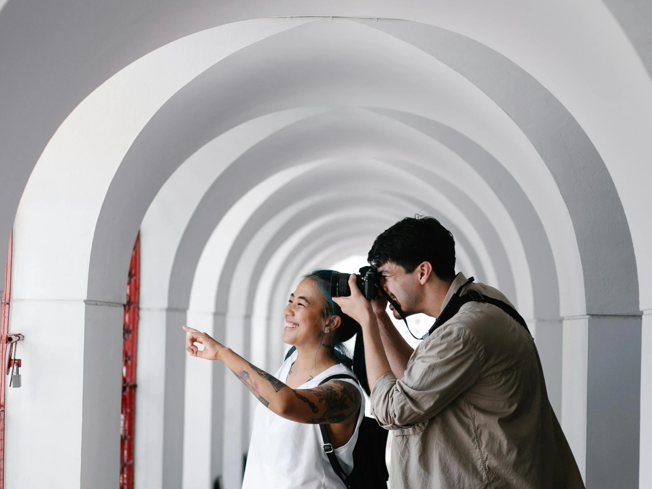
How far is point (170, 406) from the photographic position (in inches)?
313

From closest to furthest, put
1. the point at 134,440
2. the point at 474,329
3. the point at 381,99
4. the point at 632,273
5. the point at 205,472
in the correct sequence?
the point at 474,329 → the point at 632,273 → the point at 381,99 → the point at 134,440 → the point at 205,472

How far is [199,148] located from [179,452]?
3.27 metres

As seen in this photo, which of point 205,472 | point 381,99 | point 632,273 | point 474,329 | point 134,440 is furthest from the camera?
point 205,472

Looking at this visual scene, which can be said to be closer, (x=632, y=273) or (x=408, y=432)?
(x=408, y=432)

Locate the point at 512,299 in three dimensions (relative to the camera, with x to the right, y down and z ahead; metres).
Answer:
(1.77, 0.52, 8.67)

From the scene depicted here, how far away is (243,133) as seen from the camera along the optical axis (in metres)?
7.40

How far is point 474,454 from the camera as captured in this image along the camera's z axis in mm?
3033

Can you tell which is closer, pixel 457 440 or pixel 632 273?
pixel 457 440

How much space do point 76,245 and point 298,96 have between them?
1.99m

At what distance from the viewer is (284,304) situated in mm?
17070

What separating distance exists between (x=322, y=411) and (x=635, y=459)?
99.3 inches

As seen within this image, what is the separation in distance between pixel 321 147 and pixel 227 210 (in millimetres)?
1038

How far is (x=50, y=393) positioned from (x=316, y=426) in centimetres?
226

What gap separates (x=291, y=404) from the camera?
3.20 metres

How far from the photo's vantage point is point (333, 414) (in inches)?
133

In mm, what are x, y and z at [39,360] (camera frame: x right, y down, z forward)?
(-1586, 643, 5194)

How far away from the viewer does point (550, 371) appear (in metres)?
6.44

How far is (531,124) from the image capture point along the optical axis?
5054 mm

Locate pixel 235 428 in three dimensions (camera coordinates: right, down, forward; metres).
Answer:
(-1.15, 2.33, 11.75)

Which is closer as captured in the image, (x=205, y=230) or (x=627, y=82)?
(x=627, y=82)

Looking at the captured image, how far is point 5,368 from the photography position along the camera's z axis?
208 inches

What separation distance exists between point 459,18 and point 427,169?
4938 millimetres
